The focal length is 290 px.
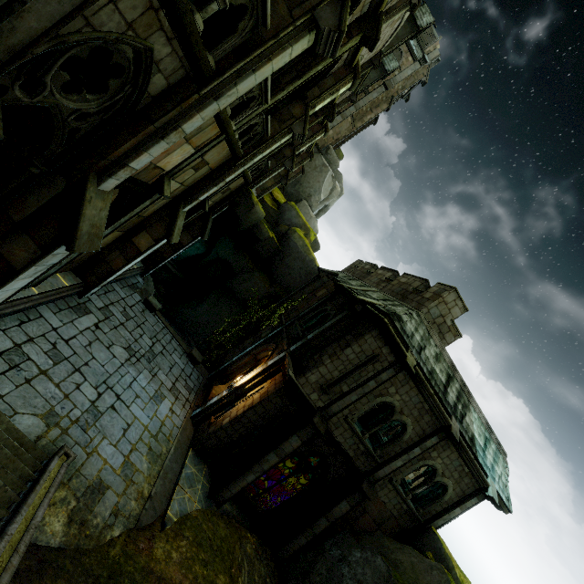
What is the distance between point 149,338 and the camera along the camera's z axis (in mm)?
14789

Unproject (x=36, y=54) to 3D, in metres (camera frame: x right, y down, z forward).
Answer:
(-3.02, -2.80, 3.44)

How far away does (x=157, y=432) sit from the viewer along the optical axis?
11438 mm

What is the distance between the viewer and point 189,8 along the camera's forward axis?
3.94 metres

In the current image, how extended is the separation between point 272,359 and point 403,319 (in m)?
6.24

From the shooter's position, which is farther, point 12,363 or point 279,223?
point 279,223

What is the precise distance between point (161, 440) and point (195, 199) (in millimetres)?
9593

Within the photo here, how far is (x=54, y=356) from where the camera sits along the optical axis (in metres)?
9.46

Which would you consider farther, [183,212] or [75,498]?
[183,212]

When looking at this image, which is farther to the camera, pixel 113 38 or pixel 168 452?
pixel 168 452

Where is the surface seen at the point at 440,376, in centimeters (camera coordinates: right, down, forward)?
(646, 368, 1272)

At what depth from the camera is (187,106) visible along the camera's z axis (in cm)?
568

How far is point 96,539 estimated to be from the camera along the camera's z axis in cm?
743

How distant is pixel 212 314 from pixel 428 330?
15.1m

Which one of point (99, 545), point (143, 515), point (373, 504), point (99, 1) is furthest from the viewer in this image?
point (373, 504)

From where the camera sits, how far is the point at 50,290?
10.2 metres

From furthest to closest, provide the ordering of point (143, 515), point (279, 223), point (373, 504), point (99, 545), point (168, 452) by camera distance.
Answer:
point (279, 223)
point (373, 504)
point (168, 452)
point (143, 515)
point (99, 545)

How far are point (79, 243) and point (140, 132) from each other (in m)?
2.54

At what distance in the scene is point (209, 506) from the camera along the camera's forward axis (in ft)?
36.6

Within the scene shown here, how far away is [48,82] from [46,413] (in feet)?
27.5

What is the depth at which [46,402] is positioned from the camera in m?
8.35

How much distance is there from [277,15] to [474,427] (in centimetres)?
1653

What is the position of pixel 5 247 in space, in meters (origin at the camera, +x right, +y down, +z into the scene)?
(-5.80, -0.89, 5.90)
